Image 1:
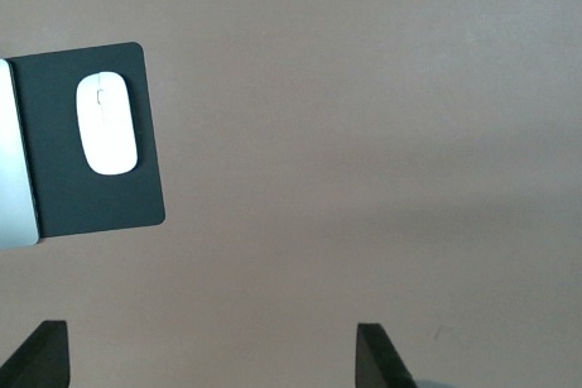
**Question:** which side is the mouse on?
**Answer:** Left

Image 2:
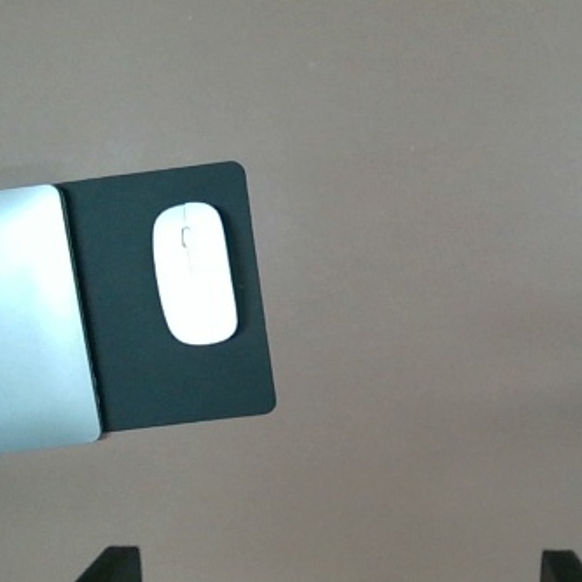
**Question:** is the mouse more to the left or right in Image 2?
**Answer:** Left

